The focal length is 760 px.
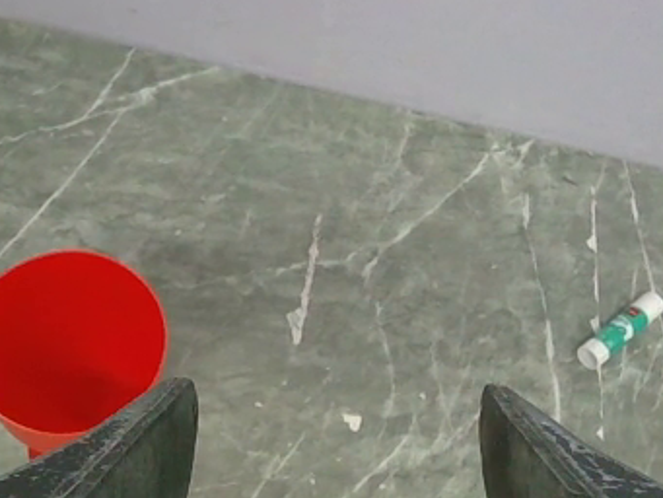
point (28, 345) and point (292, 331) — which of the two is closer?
point (28, 345)

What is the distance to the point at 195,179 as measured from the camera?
1.852 ft

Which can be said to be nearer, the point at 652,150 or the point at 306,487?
the point at 306,487

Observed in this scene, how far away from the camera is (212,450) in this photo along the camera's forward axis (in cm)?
47.2

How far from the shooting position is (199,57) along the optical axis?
0.617 m

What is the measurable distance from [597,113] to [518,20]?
4.76 inches

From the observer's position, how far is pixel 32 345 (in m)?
0.363

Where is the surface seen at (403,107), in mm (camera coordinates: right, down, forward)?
(59, -115, 635)

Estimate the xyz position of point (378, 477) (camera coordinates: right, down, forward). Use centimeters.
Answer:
(3.0, 14.8, 48.4)

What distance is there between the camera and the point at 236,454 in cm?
47.4

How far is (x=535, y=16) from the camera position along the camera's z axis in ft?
1.766

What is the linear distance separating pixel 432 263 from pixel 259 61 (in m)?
0.210

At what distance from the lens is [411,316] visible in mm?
544

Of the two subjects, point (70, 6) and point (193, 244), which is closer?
point (193, 244)

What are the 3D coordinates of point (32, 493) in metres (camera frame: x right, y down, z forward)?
(-0.036, 0.029, 0.090)

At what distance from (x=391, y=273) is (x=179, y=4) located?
251mm

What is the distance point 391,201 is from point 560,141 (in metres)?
0.169

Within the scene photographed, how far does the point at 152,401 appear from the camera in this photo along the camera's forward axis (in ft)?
0.425

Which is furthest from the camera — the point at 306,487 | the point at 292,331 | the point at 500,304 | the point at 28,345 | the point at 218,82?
the point at 218,82

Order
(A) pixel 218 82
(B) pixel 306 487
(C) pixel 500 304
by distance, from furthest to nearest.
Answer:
(A) pixel 218 82
(C) pixel 500 304
(B) pixel 306 487

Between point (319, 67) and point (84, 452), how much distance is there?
533 mm

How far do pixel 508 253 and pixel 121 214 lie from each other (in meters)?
0.289

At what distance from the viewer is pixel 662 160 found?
65.2 centimetres
